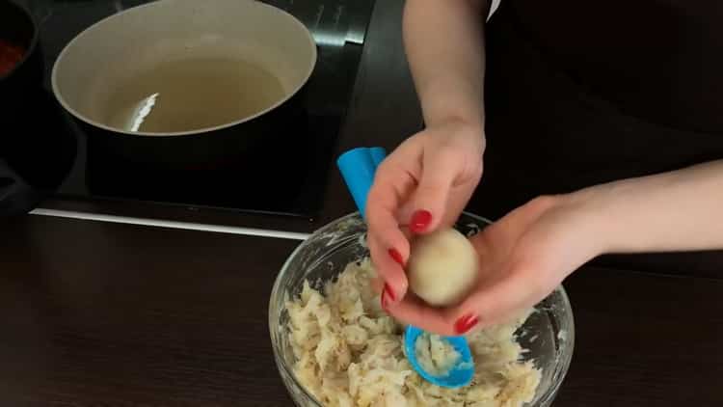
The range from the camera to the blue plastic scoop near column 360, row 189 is 77 cm.
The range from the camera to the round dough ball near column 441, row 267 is 70 cm.
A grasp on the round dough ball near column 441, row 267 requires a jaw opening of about 5 cm.
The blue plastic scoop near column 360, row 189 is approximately 4 cm in width.
